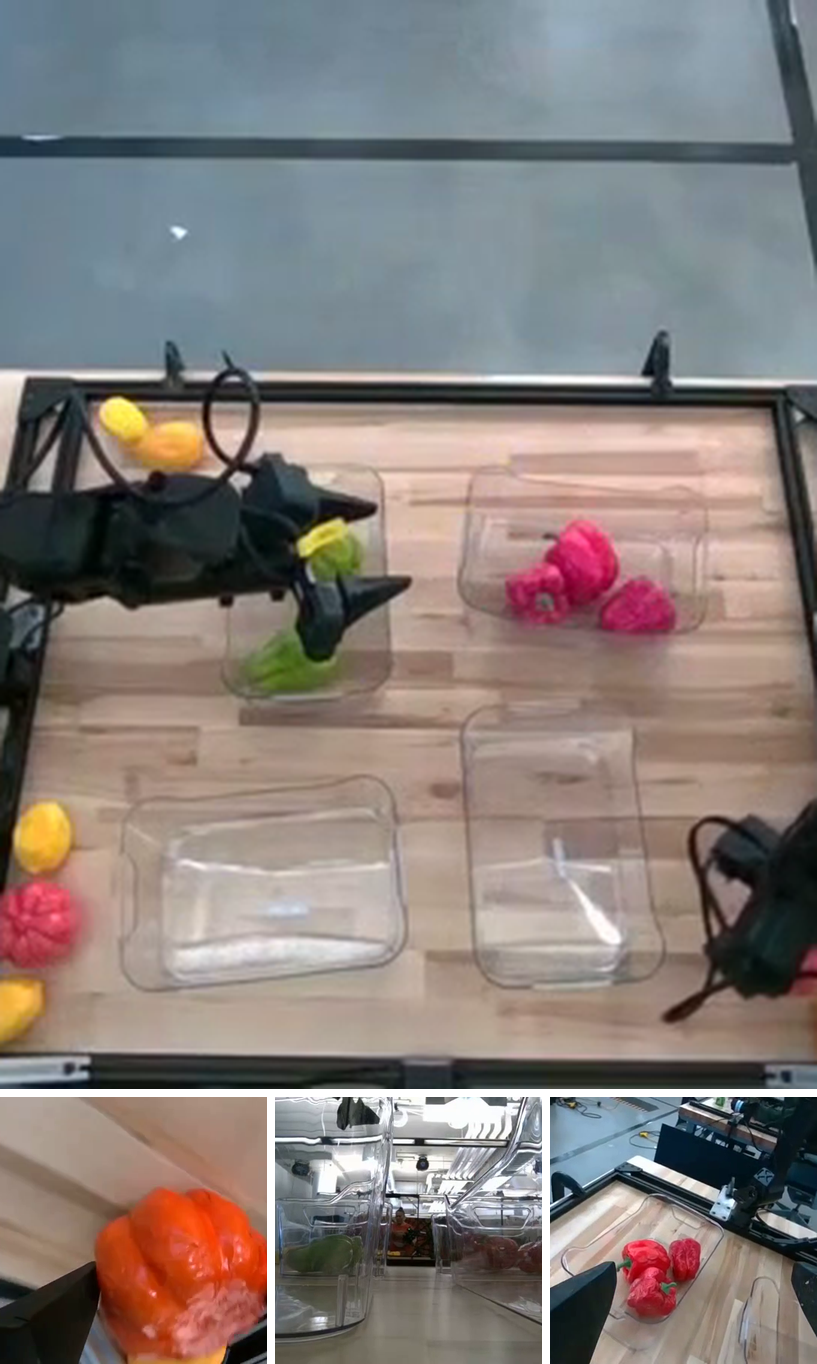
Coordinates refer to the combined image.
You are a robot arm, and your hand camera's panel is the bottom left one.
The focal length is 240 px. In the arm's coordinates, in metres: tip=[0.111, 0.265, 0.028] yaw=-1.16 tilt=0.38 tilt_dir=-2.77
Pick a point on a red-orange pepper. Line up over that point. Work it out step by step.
Red-orange pepper: at (184, 1281)
Spot straight below the gripper: (190, 1272)
Gap right in the picture ≈ -0.004 m
Gap up in the picture ≈ 0.021 m, after correcting for the viewing angle (in raw pixels, the point is below the landing spot)
Picture right, in the arm's axes = (cos(yaw), sin(yaw)) = (cos(-1.16), sin(-1.16)) = (0.399, -0.917)
Picture up, in the arm's axes = (-sin(yaw), cos(yaw)) = (0.917, 0.399)
Move = gap right × picture right + gap up × picture up = -0.004 × (0.399, -0.917) + 0.021 × (0.917, 0.399) = (0.018, 0.012) m
New position = tip + move = (0.111, 0.265) + (0.018, 0.012) = (0.129, 0.277) m
Distance to move = √(0.018² + 0.012²) = 0.022 m
Lined up before moving (within 0.02 m)? 0.022 ≥ 0.02, so no
